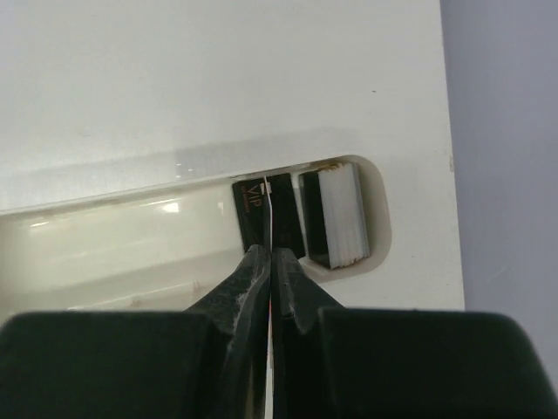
<question>Along the viewing direction, how far away is pixel (48, 82)?</question>
<answer>11.5 inches.</answer>
<question>Guess how far pixel (116, 149) is from the lens.</question>
<answer>12.1 inches.</answer>
<question>Please report the distance between the lens and pixel (106, 202).</question>
<answer>12.0 inches.</answer>
